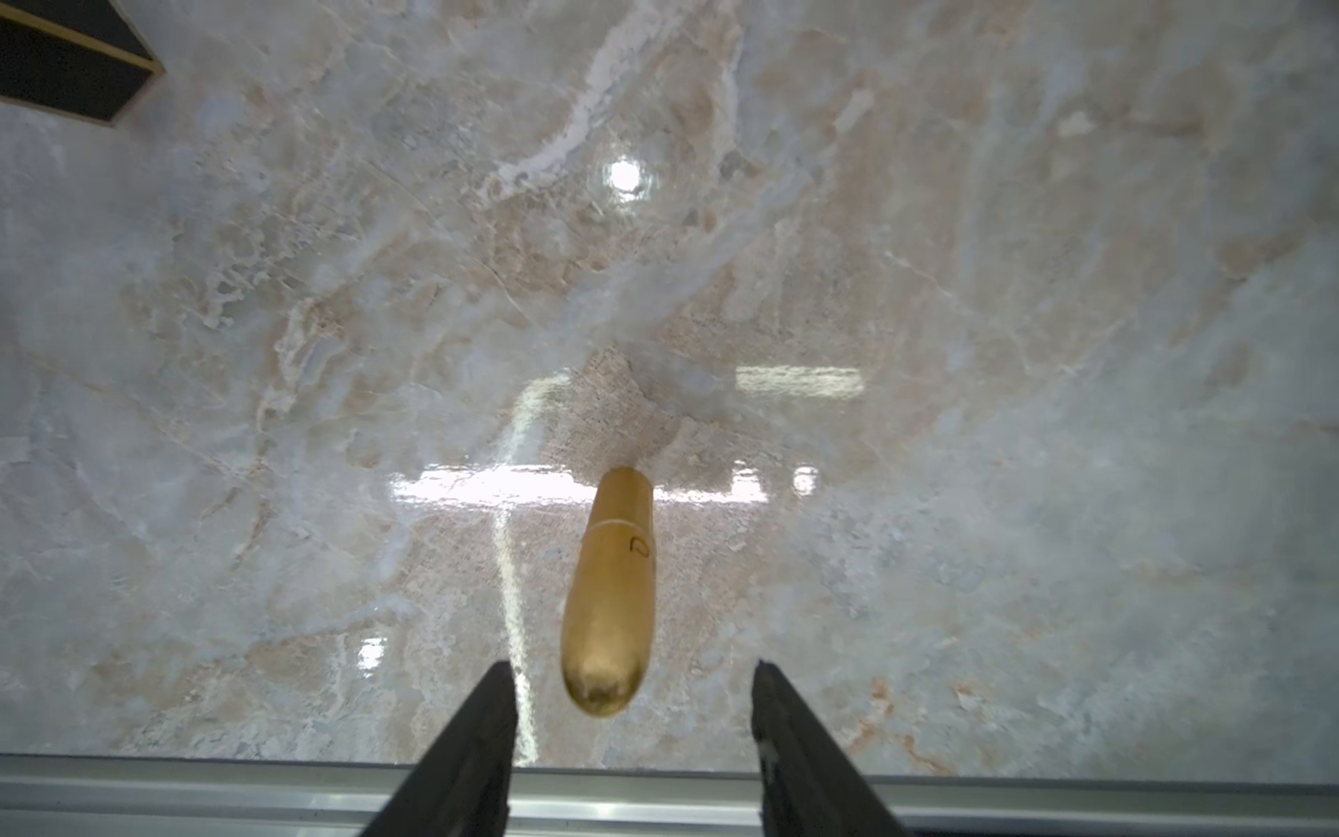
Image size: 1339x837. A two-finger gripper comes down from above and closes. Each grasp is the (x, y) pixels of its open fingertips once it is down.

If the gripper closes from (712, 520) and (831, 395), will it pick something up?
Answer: No

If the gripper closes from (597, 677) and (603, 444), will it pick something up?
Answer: Yes

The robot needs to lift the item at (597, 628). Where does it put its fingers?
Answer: [[531, 558], [699, 583]]

